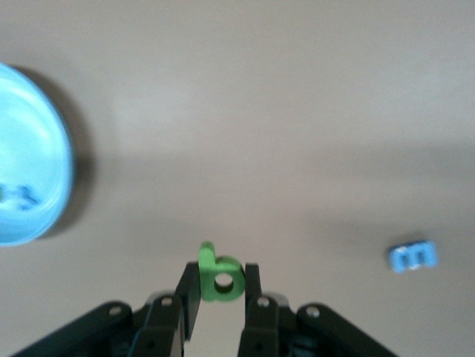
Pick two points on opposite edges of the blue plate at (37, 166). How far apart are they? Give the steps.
Actual span ≈ 15.7 cm
Opposite edges: (36, 86), (36, 237)
Span in the image = 237 − 86 = 151 px
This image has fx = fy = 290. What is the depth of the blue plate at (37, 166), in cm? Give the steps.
Depth = focal length × actual span / span in the image = 290 × 15.7 / 151 = 30.2 cm
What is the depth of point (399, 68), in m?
0.248
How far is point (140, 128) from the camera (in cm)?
29.5
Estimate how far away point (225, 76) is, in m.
0.273
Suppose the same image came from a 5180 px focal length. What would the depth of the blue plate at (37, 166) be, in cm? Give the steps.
Depth = focal length × actual span / span in the image = 5180 × 15.7 / 151 = 538.6 cm
